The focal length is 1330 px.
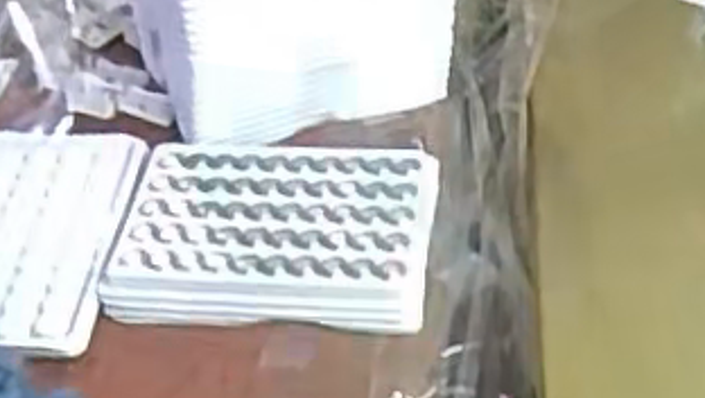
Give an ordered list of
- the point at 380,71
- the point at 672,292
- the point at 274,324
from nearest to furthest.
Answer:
the point at 672,292 < the point at 274,324 < the point at 380,71

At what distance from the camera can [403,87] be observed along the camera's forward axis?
0.63m

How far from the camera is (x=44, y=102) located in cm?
63.8

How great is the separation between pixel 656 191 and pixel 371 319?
0.12 m

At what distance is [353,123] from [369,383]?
160mm

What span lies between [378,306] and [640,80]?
14.9 centimetres

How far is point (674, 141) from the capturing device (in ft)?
1.70

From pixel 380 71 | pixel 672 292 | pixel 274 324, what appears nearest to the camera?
pixel 672 292

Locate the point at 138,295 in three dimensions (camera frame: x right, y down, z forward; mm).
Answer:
(-85, 38, 531)

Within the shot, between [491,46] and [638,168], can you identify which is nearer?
[638,168]

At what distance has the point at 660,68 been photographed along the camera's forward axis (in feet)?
1.83

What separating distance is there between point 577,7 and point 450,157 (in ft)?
0.31

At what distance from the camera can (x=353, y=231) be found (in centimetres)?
54.0

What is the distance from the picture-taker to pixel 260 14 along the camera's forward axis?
56.3cm

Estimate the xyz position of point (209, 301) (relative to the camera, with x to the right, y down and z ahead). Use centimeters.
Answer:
(-5.7, 4.1, 52.9)

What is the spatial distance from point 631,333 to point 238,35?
214mm

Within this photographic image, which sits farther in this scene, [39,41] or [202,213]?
[39,41]

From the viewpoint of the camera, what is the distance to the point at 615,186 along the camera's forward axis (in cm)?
51.7

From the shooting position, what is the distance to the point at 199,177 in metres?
0.57

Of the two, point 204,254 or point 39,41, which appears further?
point 39,41

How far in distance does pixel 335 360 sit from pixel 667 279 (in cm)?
13.2

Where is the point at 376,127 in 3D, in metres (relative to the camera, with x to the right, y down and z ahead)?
(0.011, -0.033, 0.622)

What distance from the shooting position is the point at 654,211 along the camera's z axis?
0.51m
